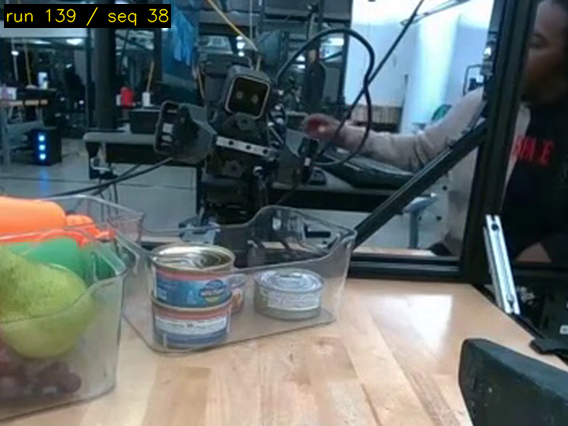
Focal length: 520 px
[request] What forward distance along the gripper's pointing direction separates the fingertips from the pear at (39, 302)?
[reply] About 0.260 m.
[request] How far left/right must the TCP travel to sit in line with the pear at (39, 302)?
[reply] 0.176 m to the left to line up with the pear at (39, 302).
